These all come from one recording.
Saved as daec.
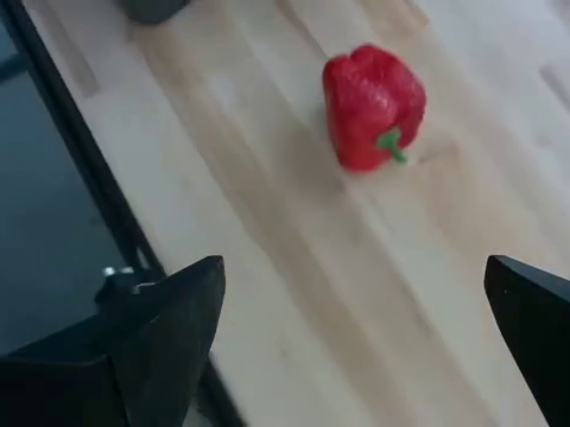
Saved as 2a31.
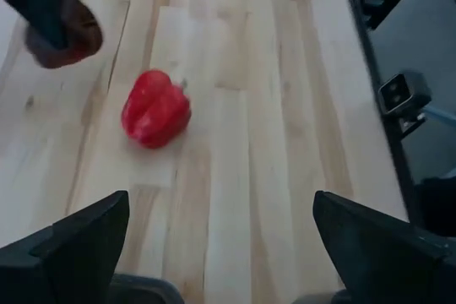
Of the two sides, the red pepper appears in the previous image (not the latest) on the right.
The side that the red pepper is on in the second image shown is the left.
